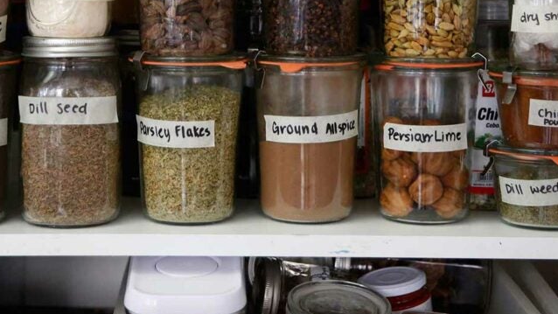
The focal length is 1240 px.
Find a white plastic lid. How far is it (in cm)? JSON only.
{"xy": [184, 288], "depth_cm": 110.7}
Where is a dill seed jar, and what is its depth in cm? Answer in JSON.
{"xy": [70, 130], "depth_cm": 109.9}
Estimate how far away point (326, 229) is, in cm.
111.3
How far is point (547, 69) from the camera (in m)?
1.135
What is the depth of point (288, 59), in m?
1.112
